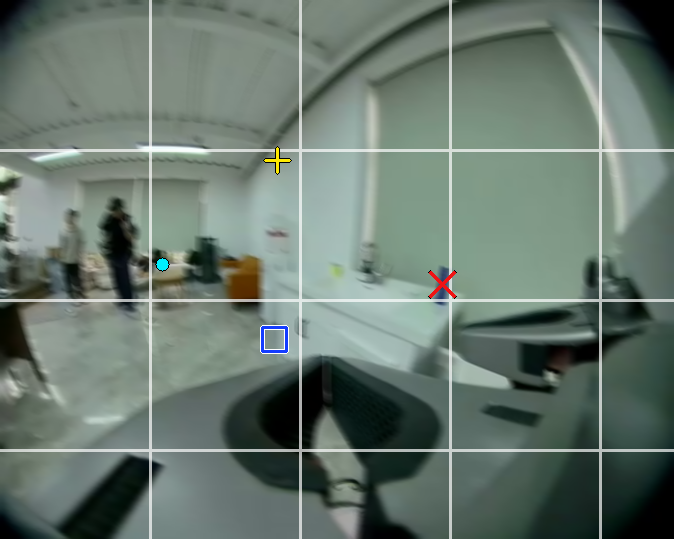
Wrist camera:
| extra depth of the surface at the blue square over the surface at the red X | 0.91 m |
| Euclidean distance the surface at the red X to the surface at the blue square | 1.61 m |
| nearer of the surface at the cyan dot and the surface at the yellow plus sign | the surface at the yellow plus sign |
